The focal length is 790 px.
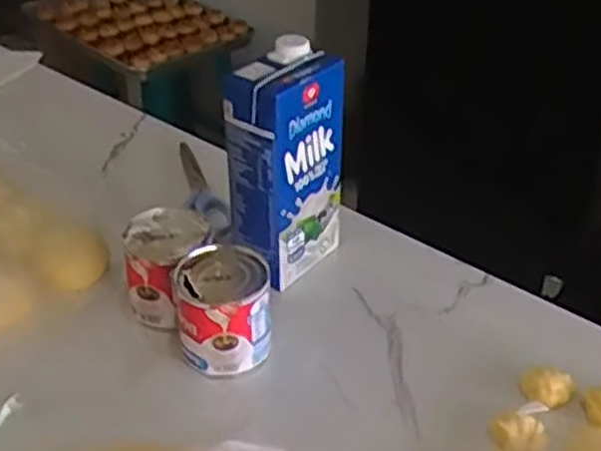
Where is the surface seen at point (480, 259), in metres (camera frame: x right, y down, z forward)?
(0.354, 0.067, 1.544)

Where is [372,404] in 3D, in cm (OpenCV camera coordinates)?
(5.5, 13.6, 60.2)

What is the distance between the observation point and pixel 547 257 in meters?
1.46

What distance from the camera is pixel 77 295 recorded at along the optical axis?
2.272 feet

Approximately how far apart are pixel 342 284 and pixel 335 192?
84 millimetres

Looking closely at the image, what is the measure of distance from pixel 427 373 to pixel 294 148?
0.21 metres

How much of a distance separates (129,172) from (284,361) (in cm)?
31.7

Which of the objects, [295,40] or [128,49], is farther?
[128,49]

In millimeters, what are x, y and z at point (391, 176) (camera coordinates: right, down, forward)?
(183, -100, 1594)

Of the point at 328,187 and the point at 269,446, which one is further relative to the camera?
the point at 328,187

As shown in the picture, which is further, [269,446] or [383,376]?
[383,376]

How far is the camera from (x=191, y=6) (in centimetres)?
189.1

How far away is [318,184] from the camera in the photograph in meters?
0.69

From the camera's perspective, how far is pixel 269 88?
603mm

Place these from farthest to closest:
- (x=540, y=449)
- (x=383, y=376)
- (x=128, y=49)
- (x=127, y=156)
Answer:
(x=128, y=49) → (x=127, y=156) → (x=383, y=376) → (x=540, y=449)

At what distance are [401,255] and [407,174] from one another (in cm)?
84.3

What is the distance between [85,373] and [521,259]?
103.7cm

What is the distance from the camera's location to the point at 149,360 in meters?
0.63

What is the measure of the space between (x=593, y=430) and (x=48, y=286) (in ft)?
1.49

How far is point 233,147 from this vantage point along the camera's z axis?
63.3 cm

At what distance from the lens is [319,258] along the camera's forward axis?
72.8 cm

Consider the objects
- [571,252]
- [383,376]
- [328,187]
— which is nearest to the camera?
[383,376]

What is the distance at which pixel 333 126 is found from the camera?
66.9 cm
